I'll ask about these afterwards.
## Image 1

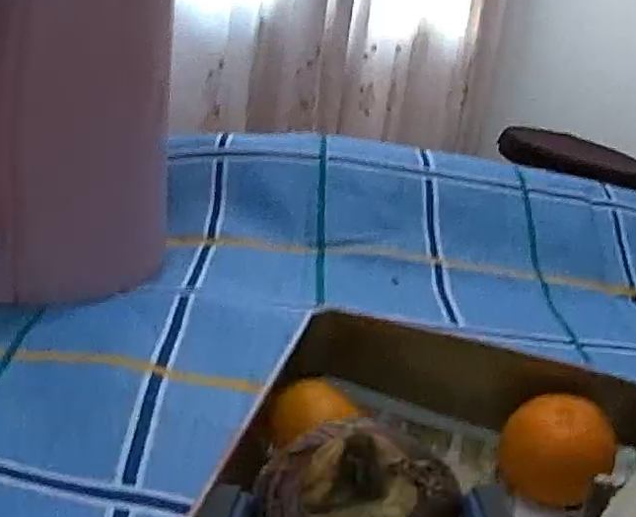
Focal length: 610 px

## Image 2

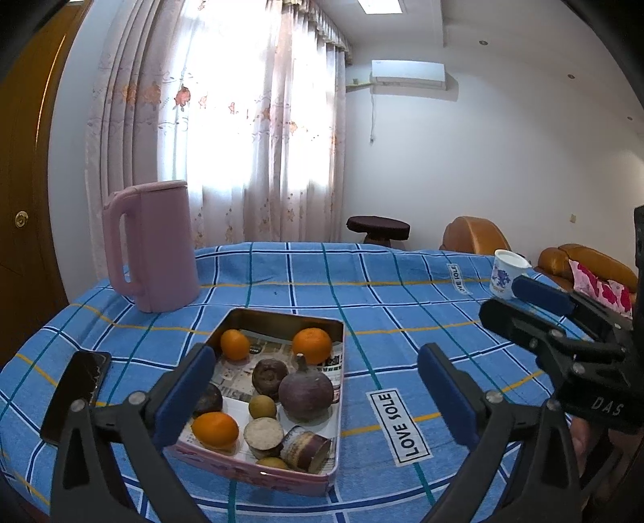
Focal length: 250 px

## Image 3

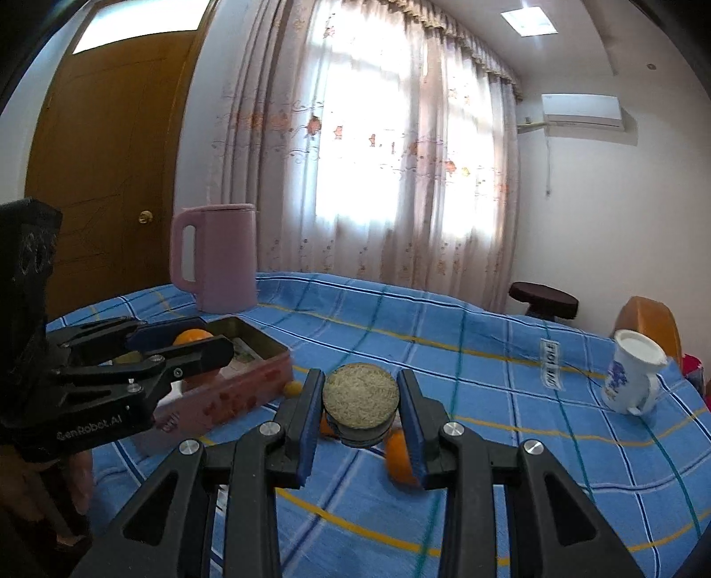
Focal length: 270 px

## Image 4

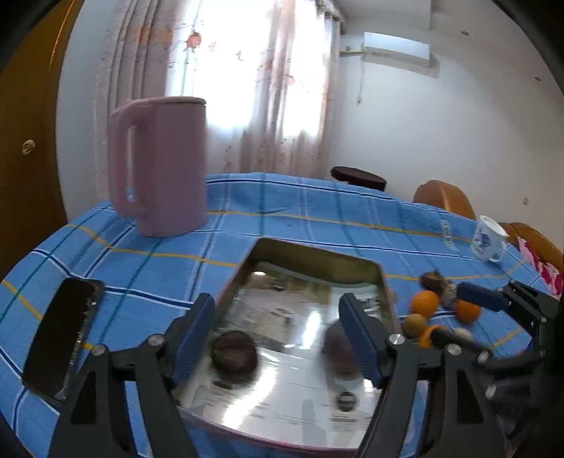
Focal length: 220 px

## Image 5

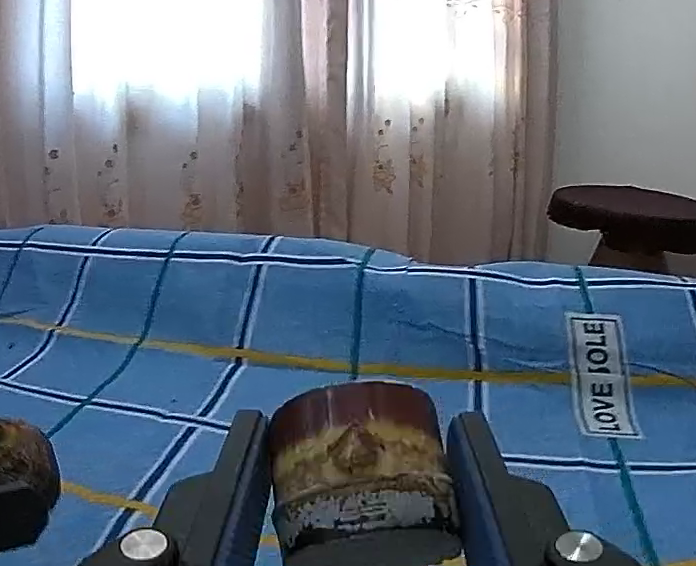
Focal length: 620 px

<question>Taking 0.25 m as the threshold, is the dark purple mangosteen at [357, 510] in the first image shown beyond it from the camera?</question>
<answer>no</answer>
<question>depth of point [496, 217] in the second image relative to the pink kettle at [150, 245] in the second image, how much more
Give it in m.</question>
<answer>1.714</answer>
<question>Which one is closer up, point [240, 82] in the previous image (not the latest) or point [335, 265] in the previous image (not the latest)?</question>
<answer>point [335, 265] in the previous image (not the latest)</answer>
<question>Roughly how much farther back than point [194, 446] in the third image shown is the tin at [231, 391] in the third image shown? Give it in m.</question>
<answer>0.168</answer>
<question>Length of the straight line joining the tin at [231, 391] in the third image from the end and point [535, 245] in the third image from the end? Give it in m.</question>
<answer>2.617</answer>
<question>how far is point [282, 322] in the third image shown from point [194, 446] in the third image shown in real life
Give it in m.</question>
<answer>0.420</answer>
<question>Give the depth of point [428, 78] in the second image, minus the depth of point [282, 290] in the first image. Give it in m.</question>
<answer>1.349</answer>
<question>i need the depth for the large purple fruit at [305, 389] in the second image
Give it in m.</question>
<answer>0.195</answer>
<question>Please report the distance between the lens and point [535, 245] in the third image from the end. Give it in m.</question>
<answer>2.071</answer>
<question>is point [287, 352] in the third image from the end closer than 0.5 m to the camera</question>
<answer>yes</answer>
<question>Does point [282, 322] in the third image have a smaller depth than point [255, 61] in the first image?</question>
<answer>yes</answer>
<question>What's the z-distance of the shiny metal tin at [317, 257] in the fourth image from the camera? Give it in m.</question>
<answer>0.243</answer>
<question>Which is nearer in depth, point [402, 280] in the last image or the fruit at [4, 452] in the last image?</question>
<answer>fruit at [4, 452] in the last image</answer>
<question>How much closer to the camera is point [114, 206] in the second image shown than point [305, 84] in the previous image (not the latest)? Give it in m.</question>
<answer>1.331</answer>
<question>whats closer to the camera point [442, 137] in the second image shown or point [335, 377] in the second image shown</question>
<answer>point [335, 377] in the second image shown</answer>
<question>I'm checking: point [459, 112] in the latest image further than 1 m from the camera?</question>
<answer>yes</answer>
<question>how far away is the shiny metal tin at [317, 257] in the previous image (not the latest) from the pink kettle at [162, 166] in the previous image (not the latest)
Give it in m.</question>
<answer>0.243</answer>
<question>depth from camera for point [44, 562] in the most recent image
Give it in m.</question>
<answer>0.216</answer>
